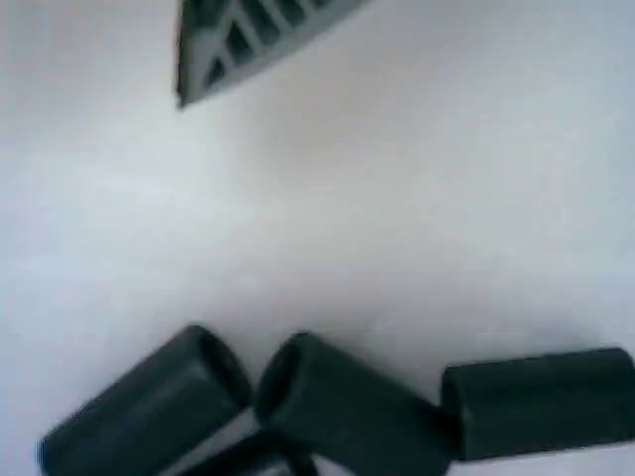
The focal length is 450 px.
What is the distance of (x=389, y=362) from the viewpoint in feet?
0.528

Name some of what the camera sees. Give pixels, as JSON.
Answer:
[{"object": "sleeves", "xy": [347, 407]}]

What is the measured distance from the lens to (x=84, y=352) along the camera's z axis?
0.538ft

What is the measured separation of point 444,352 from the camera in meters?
0.161

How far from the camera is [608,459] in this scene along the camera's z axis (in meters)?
0.148

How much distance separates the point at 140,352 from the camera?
0.539 feet

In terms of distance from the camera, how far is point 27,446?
15.5 centimetres

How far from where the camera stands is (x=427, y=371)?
16.0 cm

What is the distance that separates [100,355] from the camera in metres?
0.164
